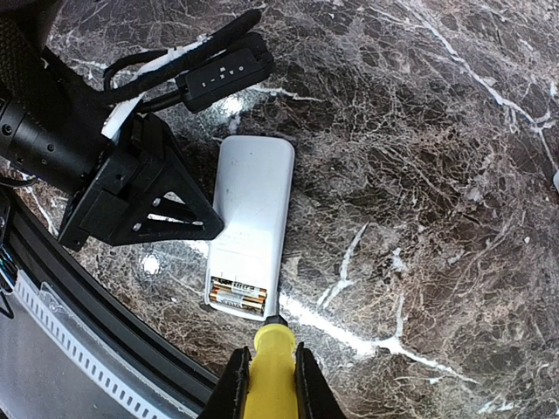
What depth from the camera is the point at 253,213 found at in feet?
0.675

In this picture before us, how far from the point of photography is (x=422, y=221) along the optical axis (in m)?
0.200

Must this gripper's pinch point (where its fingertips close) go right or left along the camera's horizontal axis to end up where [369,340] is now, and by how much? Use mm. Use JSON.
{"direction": "right", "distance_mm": 76}

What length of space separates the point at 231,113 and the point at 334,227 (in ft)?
0.384

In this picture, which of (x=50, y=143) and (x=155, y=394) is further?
(x=155, y=394)

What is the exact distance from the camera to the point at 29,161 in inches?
4.51

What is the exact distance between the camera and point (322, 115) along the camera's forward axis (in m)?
0.211

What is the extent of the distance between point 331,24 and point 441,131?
121 millimetres

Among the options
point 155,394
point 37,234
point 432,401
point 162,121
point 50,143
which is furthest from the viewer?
point 37,234

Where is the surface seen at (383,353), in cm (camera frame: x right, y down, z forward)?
(8.9, 11.4, 20.8)

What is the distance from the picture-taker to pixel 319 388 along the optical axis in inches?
2.51

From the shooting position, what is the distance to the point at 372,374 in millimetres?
210

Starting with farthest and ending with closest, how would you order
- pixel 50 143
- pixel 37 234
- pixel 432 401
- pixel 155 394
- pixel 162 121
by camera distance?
1. pixel 37 234
2. pixel 155 394
3. pixel 432 401
4. pixel 162 121
5. pixel 50 143

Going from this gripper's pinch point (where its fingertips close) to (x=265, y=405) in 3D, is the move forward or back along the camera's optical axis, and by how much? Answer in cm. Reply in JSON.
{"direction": "back", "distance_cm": 3.2}

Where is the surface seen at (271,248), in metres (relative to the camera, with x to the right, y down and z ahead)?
(0.000, 0.026, 0.205)

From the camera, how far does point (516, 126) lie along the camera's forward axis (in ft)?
0.589

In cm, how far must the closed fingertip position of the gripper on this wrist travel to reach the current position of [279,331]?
2.7

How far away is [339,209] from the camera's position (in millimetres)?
212

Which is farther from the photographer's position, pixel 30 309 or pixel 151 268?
pixel 30 309

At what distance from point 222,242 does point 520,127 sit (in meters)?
0.257

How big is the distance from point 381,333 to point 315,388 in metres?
0.171

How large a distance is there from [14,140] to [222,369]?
0.761ft

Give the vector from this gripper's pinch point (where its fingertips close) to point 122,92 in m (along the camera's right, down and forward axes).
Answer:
(-0.059, -0.099, 0.008)

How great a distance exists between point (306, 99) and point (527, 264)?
0.228 metres

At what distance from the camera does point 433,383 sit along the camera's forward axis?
20.0 centimetres

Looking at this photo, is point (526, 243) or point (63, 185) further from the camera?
point (526, 243)

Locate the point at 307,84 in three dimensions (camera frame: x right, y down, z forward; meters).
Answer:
(0.028, -0.095, 0.212)
